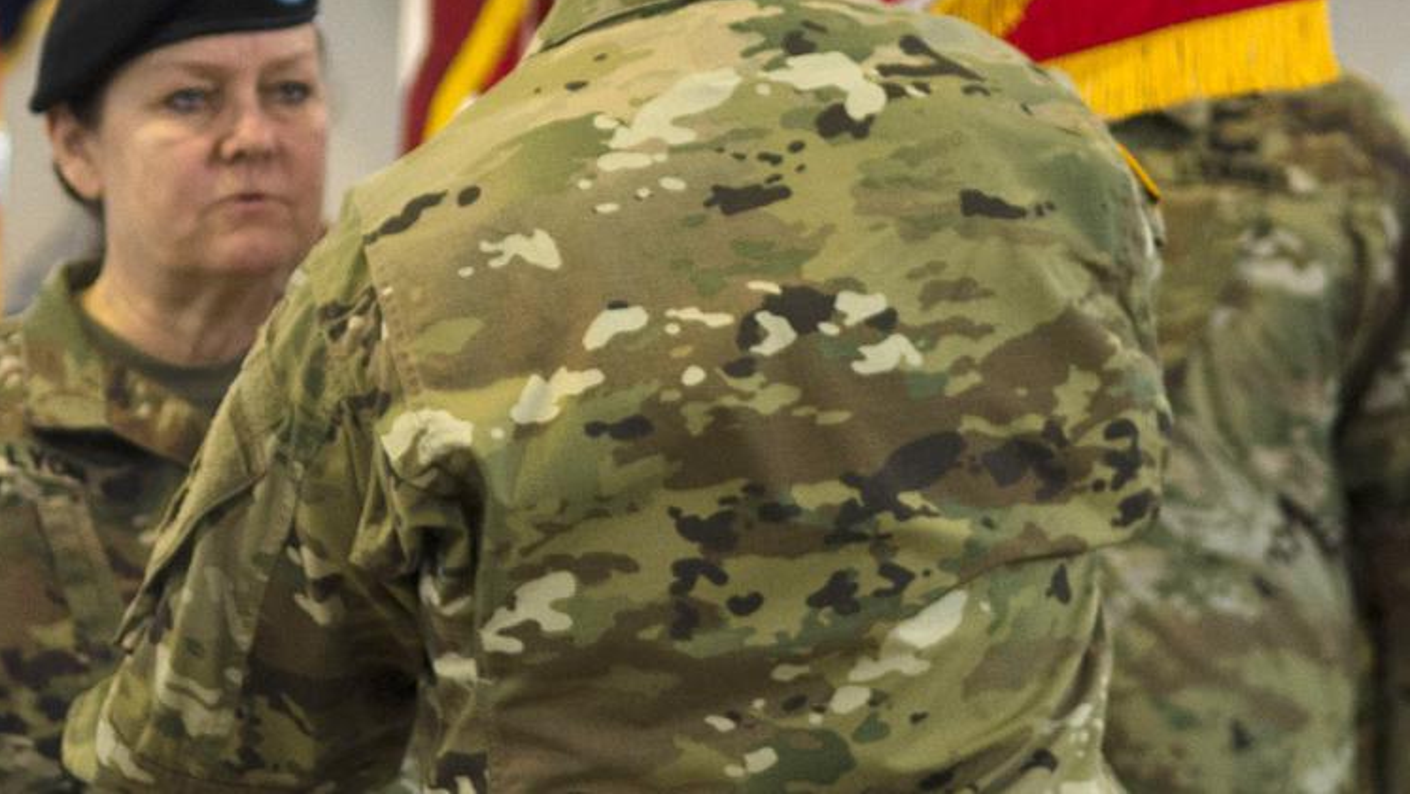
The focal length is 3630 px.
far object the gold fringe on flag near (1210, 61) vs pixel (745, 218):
gold fringe on flag near (1210, 61)
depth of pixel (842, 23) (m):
2.18
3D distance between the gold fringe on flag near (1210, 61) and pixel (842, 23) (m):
0.60
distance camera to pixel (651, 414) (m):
2.08
